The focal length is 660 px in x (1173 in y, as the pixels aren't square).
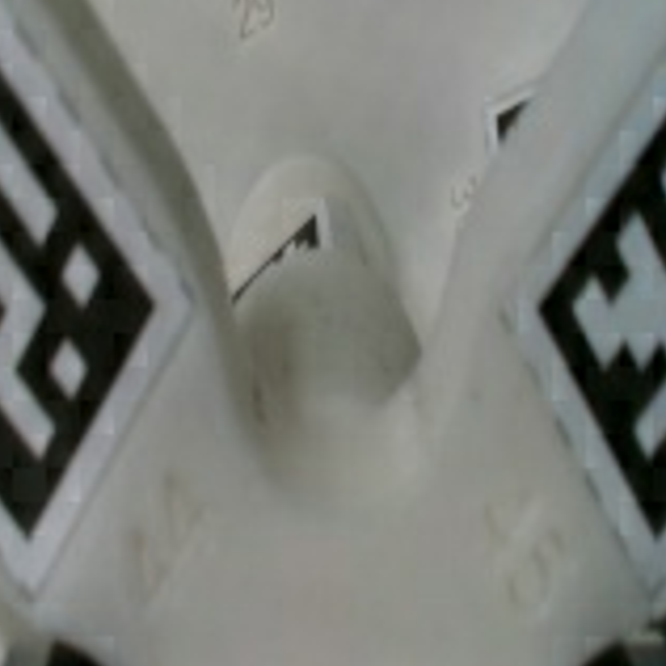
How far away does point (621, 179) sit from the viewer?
6.2 cm

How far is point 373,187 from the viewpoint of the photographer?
0.553ft

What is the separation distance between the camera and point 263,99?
6.36 inches

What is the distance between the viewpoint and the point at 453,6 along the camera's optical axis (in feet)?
0.532

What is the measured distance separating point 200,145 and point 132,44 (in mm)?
21

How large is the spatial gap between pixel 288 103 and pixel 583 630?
109 millimetres

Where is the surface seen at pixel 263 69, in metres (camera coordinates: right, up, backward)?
(-0.017, 0.036, -0.161)

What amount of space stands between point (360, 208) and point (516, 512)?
10.1cm

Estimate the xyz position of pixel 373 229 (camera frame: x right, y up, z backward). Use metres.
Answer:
(0.010, 0.015, -0.168)

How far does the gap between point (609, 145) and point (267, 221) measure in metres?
0.105

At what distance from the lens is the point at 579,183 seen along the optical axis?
0.204 ft

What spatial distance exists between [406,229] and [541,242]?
0.109 metres

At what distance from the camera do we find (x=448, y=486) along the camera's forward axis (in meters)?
0.068

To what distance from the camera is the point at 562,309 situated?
0.065m

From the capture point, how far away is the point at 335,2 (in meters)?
0.161

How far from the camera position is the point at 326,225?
0.508 feet

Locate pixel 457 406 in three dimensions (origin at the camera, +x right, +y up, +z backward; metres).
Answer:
(0.012, -0.004, -0.066)
